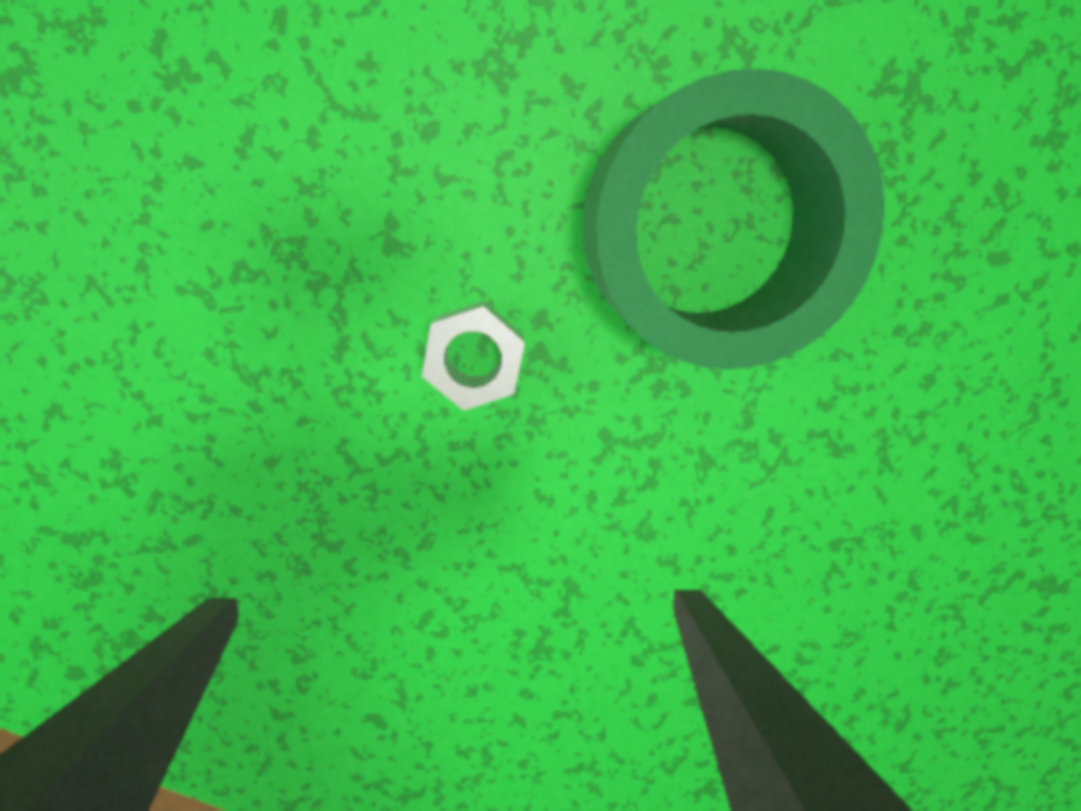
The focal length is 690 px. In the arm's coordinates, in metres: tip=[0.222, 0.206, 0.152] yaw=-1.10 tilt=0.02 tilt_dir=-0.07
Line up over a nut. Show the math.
Nut: at (465, 383)
Going straight down, the gripper lands at: (485, 361)
Error right in the picture: about -0.009 m
Error up in the picture: about -0.006 m
Picture right, in the arm's axes = (cos(yaw), sin(yaw)) = (cos(-1.10), sin(-1.10)) = (0.454, -0.891)
Picture up, in the arm's axes = (-sin(yaw), cos(yaw)) = (0.891, 0.454)
Move = error right * picture right + error up * picture up = -0.009 * (0.454, -0.891) + (-0.006) * (0.891, 0.454) = (-0.009, 0.005) m
New position = tip + move = (0.222, 0.206) + (-0.009, 0.005) = (0.213, 0.211) m
Length of the move = sqrt((-0.009)^2 + 0.005^2) = 0.010 m
Already lined up (within 0.02 m)? 0.010 < 0.02, so yes
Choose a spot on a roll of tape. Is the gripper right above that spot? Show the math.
Roll of tape: at (818, 233)
Going straight down, the gripper lands at: (485, 361)
Error right in the picture: about 0.132 m
Error up in the picture: about 0.056 m
Picture right, in the arm's axes = (cos(yaw), sin(yaw)) = (cos(-1.10), sin(-1.10)) = (0.454, -0.891)
Picture up, in the arm's axes = (-sin(yaw), cos(yaw)) = (0.891, 0.454)
Move = error right * picture right + error up * picture up = 0.132 * (0.454, -0.891) + 0.056 * (0.891, 0.454) = (0.110, -0.092) m
New position = tip + move = (0.222, 0.206) + (0.110, -0.092) = (0.332, 0.114) m
Length of the move = sqrt(0.110^2 + (-0.092)^2) = 0.143 m
Lined up (within 0.02 m)? 0.143 >= 0.02, so no
